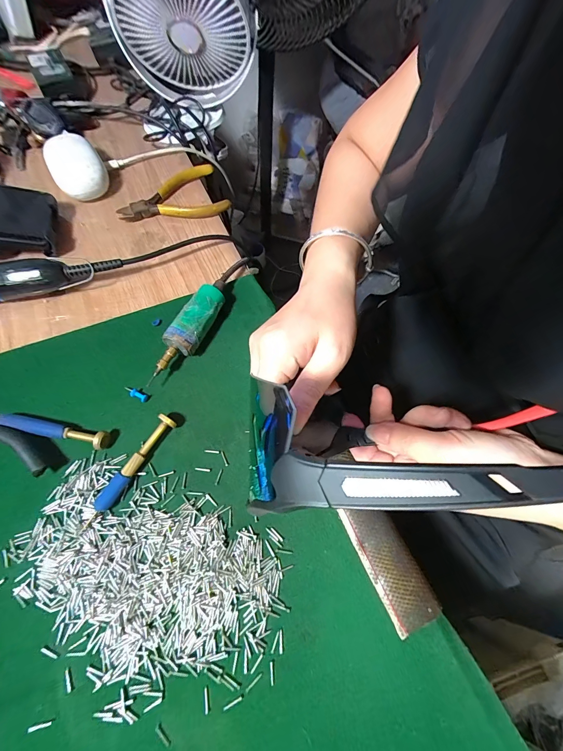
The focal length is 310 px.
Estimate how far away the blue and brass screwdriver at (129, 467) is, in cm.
23.5
